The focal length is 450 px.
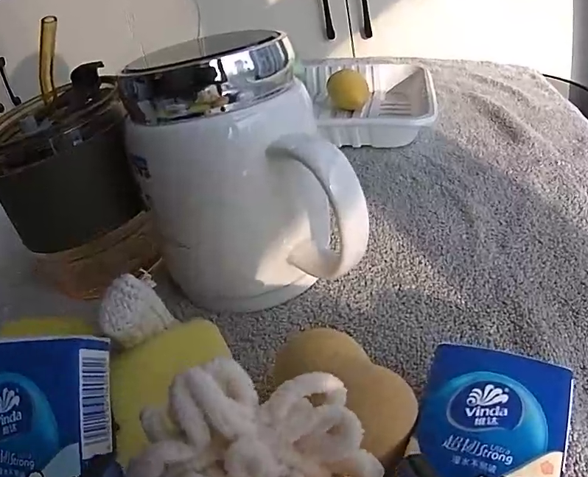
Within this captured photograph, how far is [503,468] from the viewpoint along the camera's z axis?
109 mm

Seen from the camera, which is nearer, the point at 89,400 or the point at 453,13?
the point at 89,400

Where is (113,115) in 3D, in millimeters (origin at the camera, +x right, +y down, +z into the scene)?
(-85, -63, 203)

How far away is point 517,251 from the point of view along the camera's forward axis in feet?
0.76

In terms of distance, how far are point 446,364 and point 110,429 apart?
118mm

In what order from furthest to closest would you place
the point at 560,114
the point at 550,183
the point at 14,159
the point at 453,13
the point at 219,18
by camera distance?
the point at 219,18 → the point at 453,13 → the point at 560,114 → the point at 550,183 → the point at 14,159

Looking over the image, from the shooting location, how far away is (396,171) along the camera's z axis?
0.32 metres

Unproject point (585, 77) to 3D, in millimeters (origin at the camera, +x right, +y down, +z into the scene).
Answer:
(508, -315, 644)

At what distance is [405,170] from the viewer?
322 millimetres

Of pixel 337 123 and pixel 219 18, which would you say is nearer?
pixel 337 123

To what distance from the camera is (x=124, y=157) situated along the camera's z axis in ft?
0.70

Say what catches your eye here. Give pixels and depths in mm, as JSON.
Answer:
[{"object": "grey towel", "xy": [513, 289], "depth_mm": 206}]

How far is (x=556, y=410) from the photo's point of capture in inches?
4.79

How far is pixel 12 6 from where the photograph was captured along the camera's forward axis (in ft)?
2.46

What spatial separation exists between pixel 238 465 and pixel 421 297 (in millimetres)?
144

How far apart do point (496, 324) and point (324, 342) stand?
9.0cm

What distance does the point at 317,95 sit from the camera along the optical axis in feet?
1.63

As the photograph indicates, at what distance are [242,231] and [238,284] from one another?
0.03m
